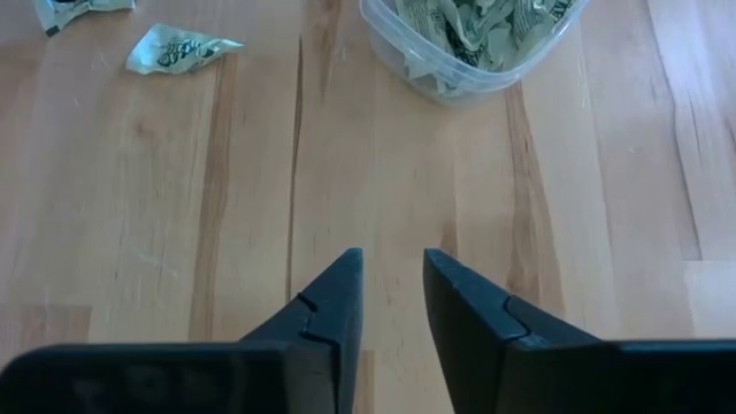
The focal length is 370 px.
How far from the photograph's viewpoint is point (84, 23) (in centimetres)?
19.9

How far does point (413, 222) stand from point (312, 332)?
0.140 meters

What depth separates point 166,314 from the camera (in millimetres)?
173

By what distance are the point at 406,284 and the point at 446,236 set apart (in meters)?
0.033

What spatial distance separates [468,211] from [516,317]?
137 millimetres

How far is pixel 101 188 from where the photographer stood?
182mm

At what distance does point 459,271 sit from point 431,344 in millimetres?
107

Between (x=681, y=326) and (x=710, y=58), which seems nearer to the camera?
(x=681, y=326)

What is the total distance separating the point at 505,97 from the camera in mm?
219

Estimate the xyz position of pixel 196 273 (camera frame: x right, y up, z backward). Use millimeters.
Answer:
(-81, -32, -178)

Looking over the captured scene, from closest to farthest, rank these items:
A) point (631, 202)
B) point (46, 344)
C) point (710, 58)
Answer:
point (46, 344)
point (631, 202)
point (710, 58)

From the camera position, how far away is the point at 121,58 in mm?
197

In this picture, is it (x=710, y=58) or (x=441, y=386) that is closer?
(x=441, y=386)

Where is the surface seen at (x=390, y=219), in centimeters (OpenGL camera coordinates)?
(1.3, -0.7, -19.5)

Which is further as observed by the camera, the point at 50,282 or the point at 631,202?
the point at 631,202

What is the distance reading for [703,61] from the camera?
0.790ft

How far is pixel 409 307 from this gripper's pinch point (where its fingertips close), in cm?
8.4

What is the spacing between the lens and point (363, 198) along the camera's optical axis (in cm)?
19.6

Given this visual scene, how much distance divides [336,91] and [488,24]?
0.277 feet

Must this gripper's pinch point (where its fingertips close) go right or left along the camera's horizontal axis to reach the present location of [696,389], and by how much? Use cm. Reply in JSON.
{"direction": "right", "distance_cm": 2.2}

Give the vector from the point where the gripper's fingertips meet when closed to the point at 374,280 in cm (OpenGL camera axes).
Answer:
(-0.6, -1.8, -7.8)

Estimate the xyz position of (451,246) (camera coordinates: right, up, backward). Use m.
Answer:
(0.044, -0.021, -0.195)

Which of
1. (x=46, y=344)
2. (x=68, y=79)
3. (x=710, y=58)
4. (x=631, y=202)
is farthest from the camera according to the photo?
(x=710, y=58)

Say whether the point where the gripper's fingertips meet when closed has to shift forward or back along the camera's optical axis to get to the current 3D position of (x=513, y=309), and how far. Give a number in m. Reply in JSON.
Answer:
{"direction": "back", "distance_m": 0.039}

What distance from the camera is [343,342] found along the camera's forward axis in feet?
0.206

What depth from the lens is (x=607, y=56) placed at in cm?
23.3

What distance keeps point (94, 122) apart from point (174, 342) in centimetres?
11.7
